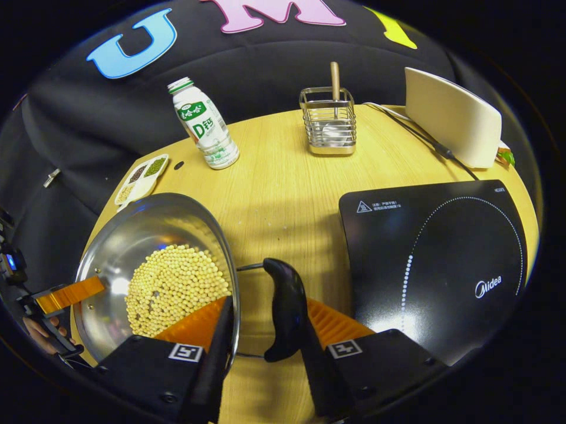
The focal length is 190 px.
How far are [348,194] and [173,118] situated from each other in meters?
0.585

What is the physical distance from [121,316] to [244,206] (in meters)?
0.262

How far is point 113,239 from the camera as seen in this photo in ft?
0.600

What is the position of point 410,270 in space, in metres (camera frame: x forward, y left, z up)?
(0.117, -0.103, -0.050)

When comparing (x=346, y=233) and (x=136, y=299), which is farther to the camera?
(x=136, y=299)

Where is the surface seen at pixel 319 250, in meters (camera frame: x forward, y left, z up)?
(0.196, -0.039, -0.046)

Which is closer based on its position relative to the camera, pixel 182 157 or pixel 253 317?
pixel 253 317

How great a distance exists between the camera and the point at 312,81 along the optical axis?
429 mm

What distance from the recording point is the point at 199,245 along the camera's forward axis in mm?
204

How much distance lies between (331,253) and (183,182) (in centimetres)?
29.7

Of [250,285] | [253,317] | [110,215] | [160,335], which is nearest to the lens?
[160,335]

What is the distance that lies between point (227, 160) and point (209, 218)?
0.193m

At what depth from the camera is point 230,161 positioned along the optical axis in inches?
12.25

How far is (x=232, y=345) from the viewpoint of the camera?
0.081 metres

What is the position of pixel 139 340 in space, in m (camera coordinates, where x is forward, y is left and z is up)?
(0.047, 0.064, -0.069)

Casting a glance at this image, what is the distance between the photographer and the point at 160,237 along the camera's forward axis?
21.3cm

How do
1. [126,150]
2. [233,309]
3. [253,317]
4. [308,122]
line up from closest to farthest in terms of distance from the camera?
[233,309] < [253,317] < [308,122] < [126,150]

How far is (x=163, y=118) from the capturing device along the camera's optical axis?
1.451ft

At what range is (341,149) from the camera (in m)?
0.263

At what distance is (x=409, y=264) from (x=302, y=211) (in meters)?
0.143

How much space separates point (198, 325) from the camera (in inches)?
3.35

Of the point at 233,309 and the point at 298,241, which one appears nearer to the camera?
the point at 233,309

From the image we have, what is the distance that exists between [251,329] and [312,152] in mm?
294
